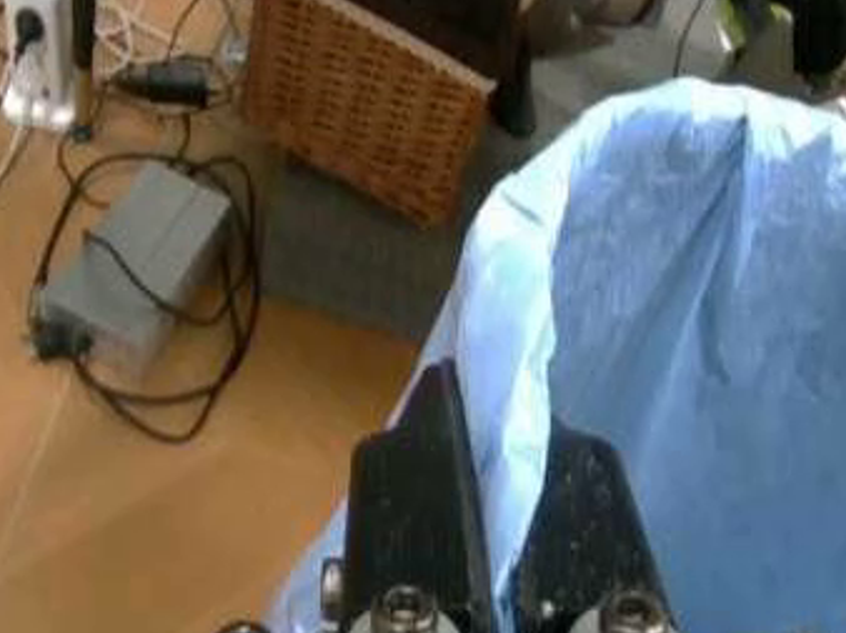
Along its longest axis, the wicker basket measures 27.8cm.
